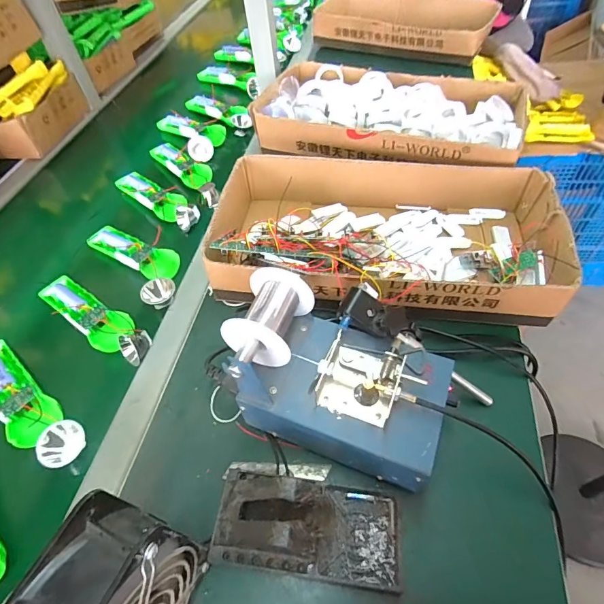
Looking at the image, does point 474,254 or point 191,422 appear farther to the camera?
point 474,254

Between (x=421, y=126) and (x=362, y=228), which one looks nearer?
(x=362, y=228)

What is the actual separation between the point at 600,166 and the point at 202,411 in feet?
4.236

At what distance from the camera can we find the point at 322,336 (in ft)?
1.279

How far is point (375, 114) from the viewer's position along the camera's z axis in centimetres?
68.8

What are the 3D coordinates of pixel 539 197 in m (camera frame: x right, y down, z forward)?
(0.318, -0.140, 0.518)

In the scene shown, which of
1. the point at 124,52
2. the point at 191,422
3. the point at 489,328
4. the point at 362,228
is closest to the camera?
the point at 191,422

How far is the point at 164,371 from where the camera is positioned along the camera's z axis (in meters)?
0.456

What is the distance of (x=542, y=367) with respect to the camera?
1312mm

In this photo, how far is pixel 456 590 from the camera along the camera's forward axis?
317mm

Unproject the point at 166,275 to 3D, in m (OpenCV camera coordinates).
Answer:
(-0.189, -0.037, 0.538)

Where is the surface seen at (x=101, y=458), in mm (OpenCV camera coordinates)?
(-204, 159, 393)

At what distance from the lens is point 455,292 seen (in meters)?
0.427

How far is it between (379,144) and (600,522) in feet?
3.487

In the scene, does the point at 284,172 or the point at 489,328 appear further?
the point at 284,172

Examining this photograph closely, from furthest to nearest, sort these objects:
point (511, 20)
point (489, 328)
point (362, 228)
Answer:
1. point (511, 20)
2. point (362, 228)
3. point (489, 328)

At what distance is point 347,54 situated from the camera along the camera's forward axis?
1052 mm

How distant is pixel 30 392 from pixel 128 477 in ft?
0.523

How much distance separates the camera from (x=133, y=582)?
0.219 meters

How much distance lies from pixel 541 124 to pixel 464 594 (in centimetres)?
114.1

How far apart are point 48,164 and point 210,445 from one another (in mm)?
741

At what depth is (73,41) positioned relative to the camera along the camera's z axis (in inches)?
33.72

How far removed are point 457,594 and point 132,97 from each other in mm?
1264
